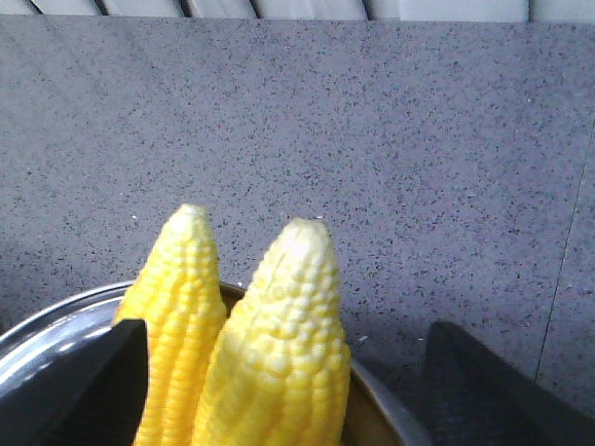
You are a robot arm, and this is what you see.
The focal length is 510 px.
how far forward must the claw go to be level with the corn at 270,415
Something like 1.1 centimetres.
